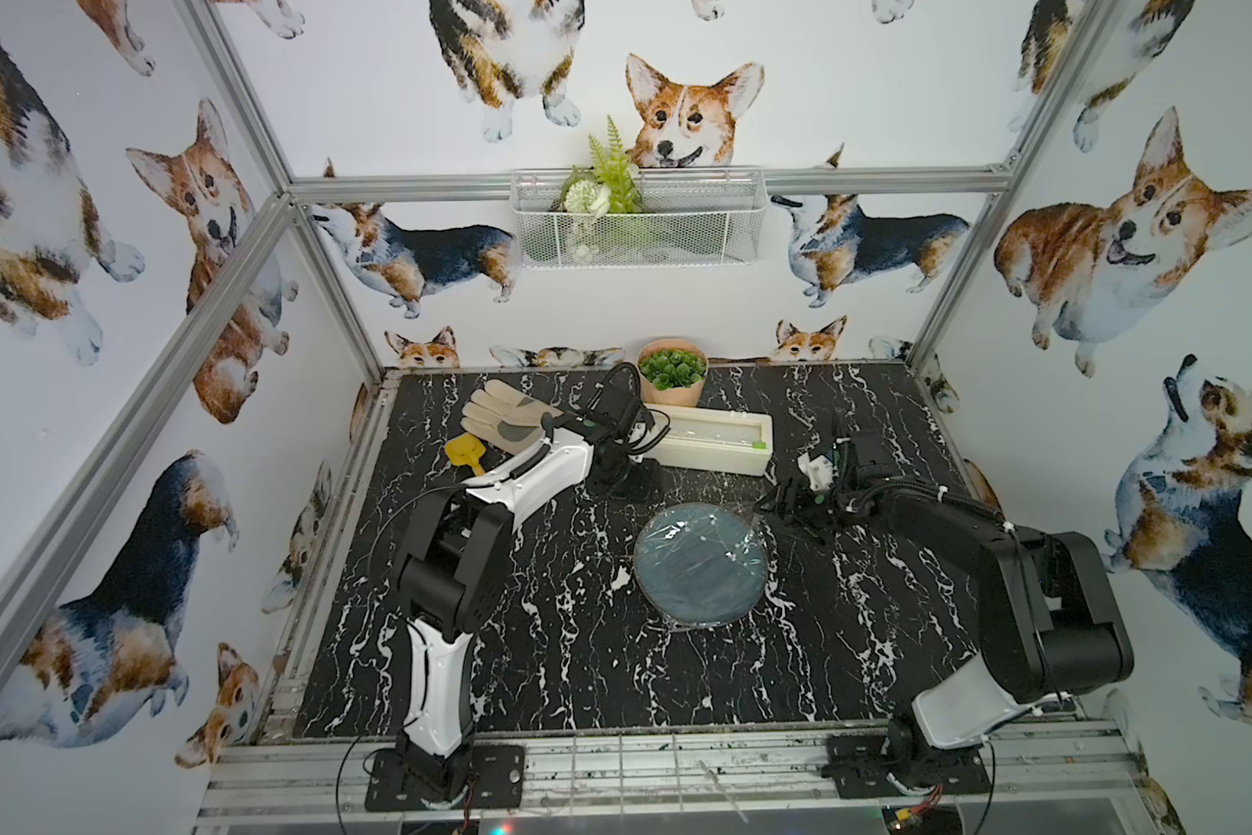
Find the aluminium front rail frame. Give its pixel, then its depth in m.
(1045, 771), 0.767 m
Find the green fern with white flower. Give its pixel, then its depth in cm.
(606, 184), 83.5 cm
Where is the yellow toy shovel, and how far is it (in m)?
(465, 449), 1.088 m
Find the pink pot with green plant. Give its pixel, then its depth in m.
(672, 372), 1.034 m
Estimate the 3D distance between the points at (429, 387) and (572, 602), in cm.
57.8
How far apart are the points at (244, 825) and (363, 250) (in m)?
0.887
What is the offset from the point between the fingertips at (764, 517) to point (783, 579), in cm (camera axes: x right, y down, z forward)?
3.0, 10.1, -0.6
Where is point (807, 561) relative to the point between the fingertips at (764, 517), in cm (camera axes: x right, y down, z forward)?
7.5, 7.7, 1.5
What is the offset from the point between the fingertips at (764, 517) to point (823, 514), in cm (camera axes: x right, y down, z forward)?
5.5, -2.4, -12.0
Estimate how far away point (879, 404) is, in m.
1.181
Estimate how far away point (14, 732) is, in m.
0.510
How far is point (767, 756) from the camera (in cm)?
77.2
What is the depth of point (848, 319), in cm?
120.7
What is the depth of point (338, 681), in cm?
83.6
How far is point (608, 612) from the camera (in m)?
0.902
